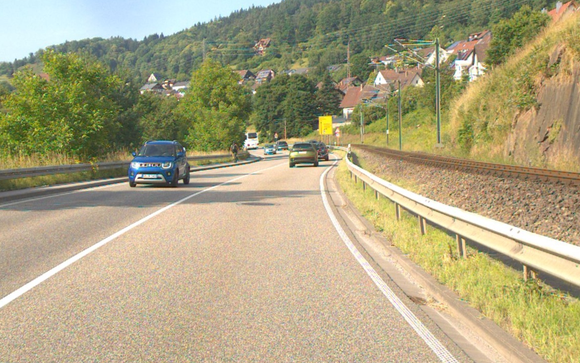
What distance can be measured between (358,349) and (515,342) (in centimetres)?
119

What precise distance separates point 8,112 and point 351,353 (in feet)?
108

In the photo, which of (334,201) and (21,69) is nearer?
(334,201)

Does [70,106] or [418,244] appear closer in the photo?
[418,244]

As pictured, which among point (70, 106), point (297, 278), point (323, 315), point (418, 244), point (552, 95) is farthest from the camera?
point (70, 106)

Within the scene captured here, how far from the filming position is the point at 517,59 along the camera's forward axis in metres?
38.9

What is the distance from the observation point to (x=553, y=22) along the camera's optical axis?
102ft

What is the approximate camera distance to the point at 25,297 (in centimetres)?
780

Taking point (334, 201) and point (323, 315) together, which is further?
point (334, 201)

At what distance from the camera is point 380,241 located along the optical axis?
12.9 m

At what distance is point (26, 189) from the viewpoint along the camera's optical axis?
21815mm

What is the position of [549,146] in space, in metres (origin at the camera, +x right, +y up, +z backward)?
(9.23, 1.19, -29.72)

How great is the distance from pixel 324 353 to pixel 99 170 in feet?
101

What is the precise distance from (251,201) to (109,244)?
8.67 m

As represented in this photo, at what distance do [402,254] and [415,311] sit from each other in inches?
138

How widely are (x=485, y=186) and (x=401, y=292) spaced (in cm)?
840

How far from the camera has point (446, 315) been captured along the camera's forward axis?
7.58 meters

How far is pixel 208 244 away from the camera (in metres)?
12.0

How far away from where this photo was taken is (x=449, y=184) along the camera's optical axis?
18945 millimetres

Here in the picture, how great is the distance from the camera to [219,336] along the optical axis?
654cm

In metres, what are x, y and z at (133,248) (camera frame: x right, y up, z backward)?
(-2.20, -0.89, -11.51)

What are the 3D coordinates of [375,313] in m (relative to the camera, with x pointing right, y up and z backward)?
(0.76, -1.13, -7.48)

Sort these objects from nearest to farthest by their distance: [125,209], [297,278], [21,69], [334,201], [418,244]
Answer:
1. [297,278]
2. [418,244]
3. [125,209]
4. [334,201]
5. [21,69]
